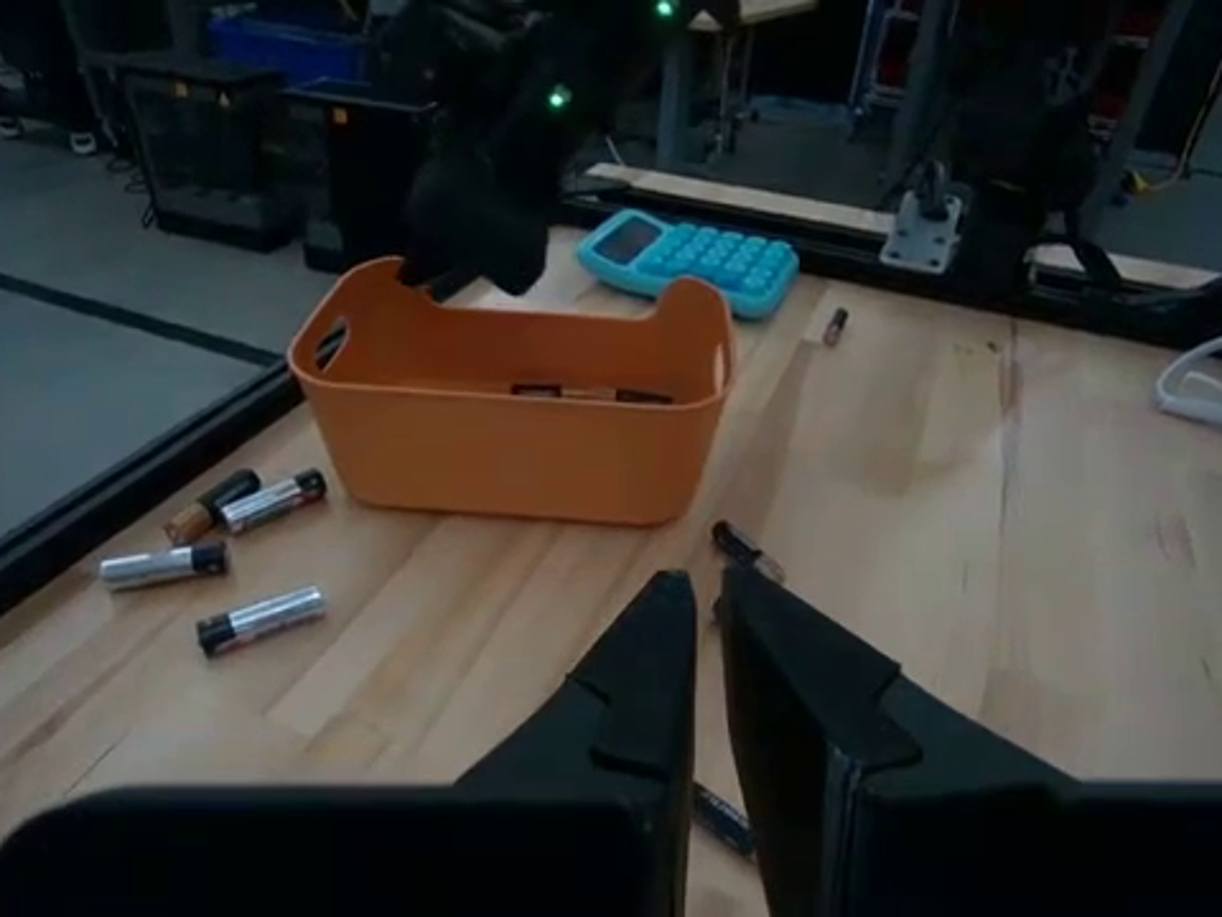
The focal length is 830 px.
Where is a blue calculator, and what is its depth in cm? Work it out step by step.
Position in the image: (642, 253)
Edge pixels: (585, 241), (791, 286)
Size in the image = √((791 - 585)² + (286 - 241)²) = 211 px
Real size ≈ 15.9 cm
Distance = focal length · real size / size in the image = 830 · 15.9 / 211 = 62.5 cm
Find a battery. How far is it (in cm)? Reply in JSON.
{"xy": [245, 625], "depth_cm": 33.1}
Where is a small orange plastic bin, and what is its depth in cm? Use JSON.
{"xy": [444, 444], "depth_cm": 37.4}
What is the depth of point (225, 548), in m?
0.37
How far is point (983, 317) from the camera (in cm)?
61.8
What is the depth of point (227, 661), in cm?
32.9
